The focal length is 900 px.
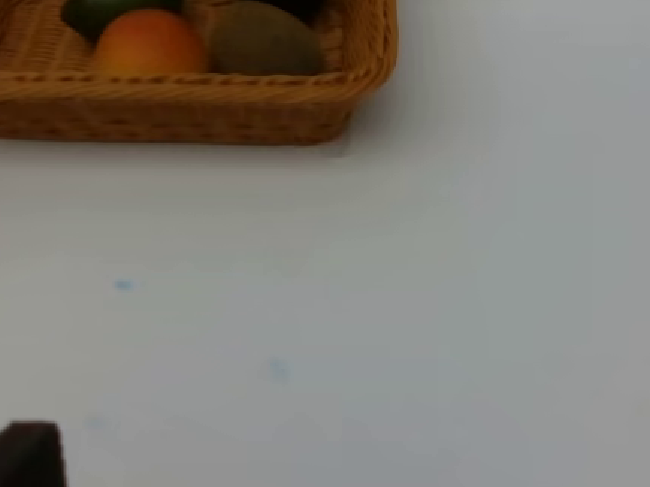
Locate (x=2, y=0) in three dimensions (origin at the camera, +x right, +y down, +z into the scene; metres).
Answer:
(-0.223, -0.168, 0.631)

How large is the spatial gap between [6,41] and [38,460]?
0.560 m

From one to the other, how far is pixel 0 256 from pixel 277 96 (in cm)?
17.3

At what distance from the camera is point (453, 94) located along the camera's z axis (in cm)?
57.0

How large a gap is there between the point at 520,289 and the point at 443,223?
2.35 inches

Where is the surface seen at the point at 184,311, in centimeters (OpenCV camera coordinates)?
(-7.2, 3.5, 46.6)

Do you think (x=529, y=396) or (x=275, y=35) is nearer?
(x=529, y=396)

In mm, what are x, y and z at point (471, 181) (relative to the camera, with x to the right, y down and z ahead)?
(85, -36, 519)

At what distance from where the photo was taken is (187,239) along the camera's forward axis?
1.634 ft

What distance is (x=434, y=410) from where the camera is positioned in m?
0.422

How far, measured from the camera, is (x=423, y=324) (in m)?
0.454

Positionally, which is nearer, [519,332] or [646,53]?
[519,332]

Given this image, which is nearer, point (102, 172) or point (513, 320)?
point (513, 320)

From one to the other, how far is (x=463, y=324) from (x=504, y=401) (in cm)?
4.7

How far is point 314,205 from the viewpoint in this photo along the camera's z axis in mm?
511

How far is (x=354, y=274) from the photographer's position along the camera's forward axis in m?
0.478

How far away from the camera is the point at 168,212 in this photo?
0.512 metres

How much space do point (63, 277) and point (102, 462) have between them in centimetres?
11.5

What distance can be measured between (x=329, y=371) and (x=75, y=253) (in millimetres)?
159

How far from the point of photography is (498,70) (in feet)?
1.917

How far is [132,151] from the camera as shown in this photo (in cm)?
54.6
